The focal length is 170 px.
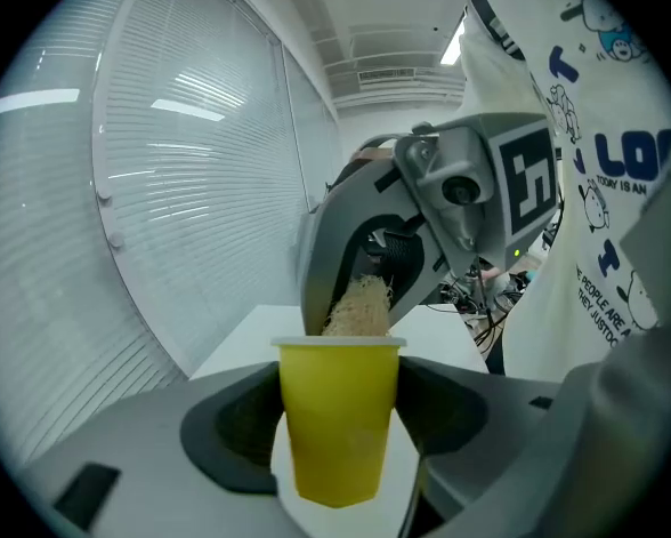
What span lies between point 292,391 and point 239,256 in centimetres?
59.5

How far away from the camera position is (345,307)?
10.5 cm

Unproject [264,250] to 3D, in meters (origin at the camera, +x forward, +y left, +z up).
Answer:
(0.700, 0.302, 0.079)

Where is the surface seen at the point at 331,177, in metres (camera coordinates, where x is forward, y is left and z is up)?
(1.842, 0.045, 1.041)

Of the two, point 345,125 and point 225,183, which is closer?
point 225,183

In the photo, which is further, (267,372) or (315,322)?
(315,322)

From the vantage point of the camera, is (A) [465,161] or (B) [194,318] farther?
(B) [194,318]

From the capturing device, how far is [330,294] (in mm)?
104

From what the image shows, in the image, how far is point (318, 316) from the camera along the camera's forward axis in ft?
0.345

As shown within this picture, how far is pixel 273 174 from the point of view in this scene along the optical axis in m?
0.758

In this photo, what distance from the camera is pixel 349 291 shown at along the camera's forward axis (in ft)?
0.344

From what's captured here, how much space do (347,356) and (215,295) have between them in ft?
1.757

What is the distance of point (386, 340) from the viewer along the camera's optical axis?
0.215 feet

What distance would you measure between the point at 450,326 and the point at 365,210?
37.0cm

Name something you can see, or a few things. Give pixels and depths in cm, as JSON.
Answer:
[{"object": "scrubber", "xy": [358, 310], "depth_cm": 10.2}]

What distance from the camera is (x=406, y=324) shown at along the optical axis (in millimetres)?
368

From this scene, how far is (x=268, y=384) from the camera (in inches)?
2.60

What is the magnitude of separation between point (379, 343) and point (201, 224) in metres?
0.548
